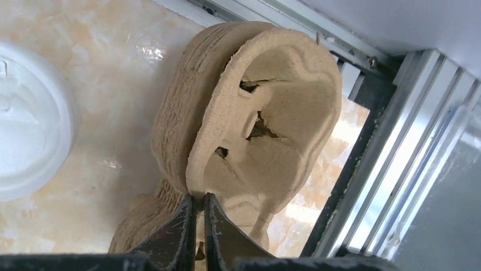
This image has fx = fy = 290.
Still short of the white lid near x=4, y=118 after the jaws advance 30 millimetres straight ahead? Yes
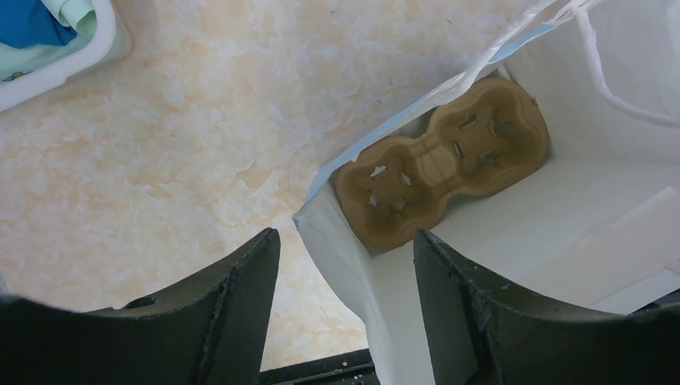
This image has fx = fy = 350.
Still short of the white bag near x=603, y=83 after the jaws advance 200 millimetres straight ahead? No
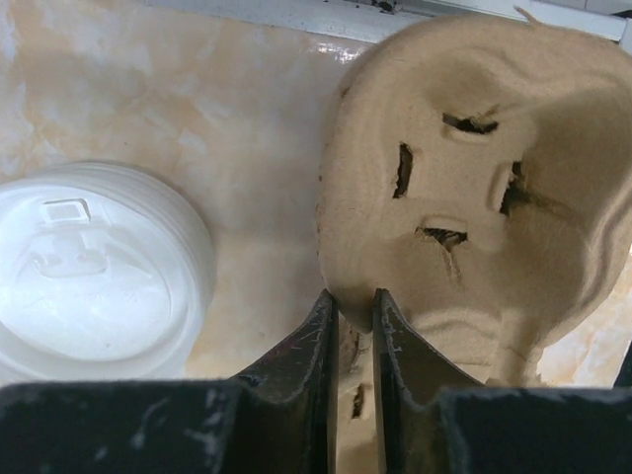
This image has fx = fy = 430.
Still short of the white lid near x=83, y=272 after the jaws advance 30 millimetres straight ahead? No
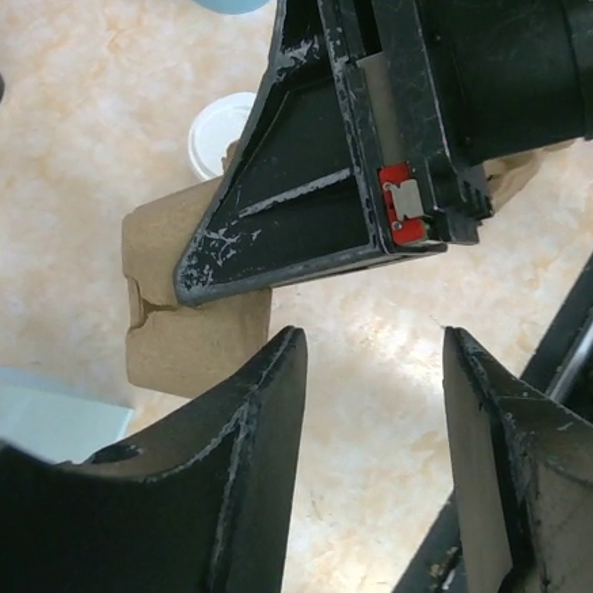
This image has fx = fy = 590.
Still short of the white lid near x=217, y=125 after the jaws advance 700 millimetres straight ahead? No
